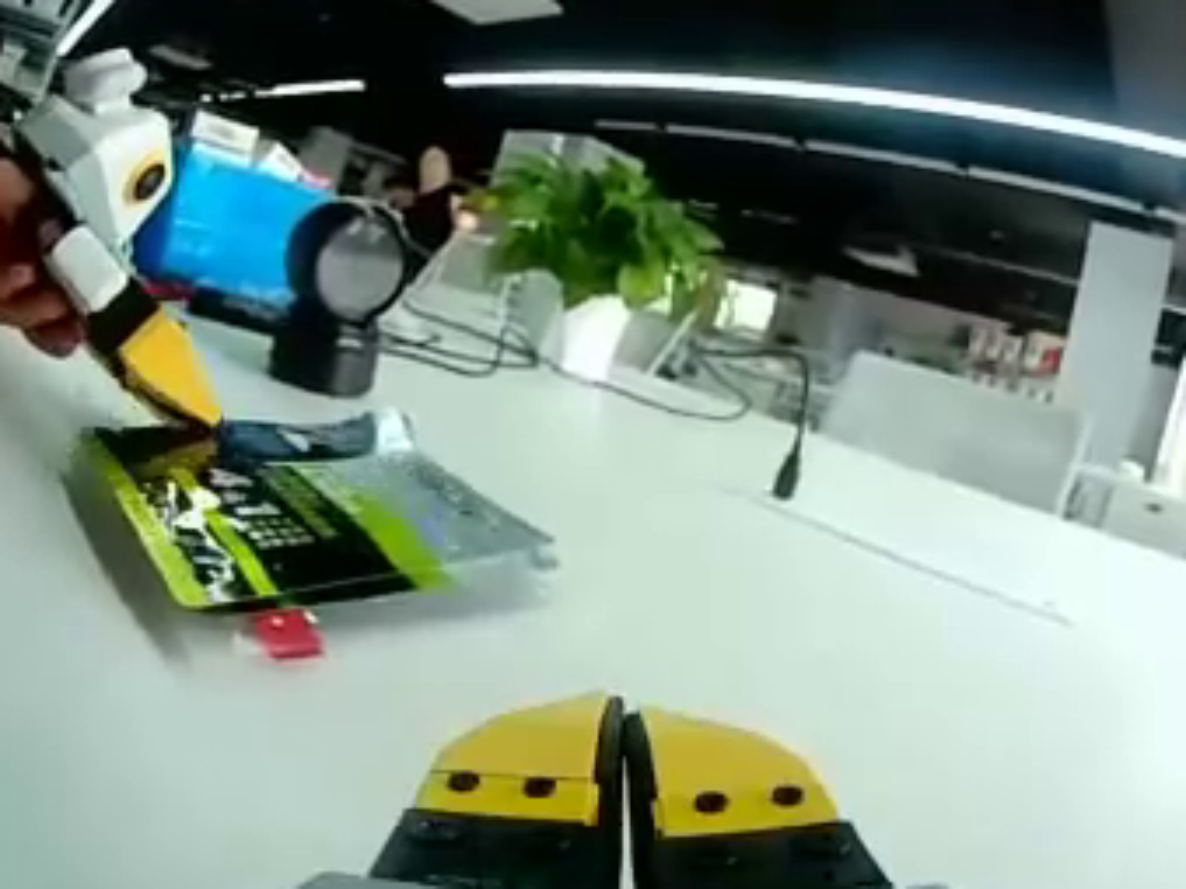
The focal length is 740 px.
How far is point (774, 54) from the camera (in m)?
4.11
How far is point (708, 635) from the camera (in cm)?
28.0
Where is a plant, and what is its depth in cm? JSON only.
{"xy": [593, 225], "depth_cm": 99.2}
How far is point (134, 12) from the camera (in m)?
4.78
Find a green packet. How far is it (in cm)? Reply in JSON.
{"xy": [250, 512], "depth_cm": 21.1}
